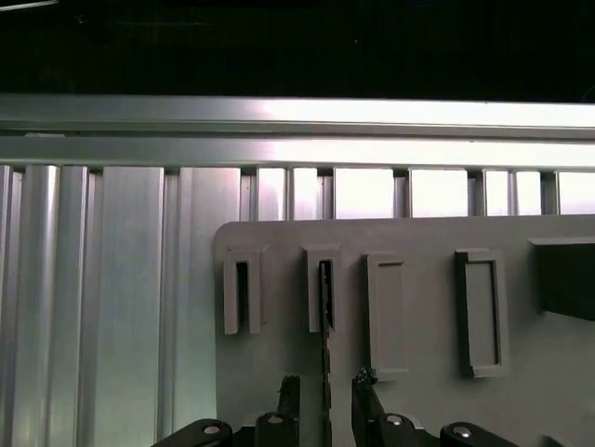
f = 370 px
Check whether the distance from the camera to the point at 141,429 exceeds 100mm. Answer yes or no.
yes

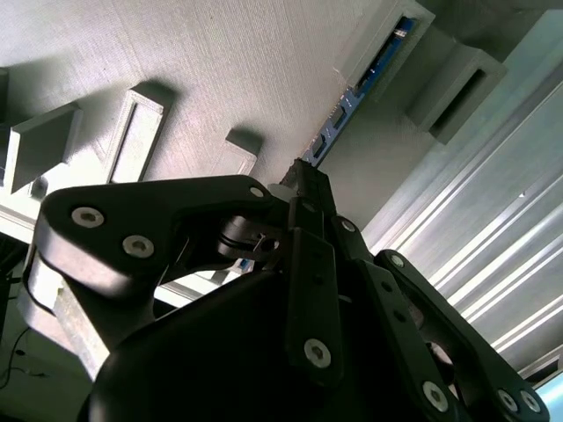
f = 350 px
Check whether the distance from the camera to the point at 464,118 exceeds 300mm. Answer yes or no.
no

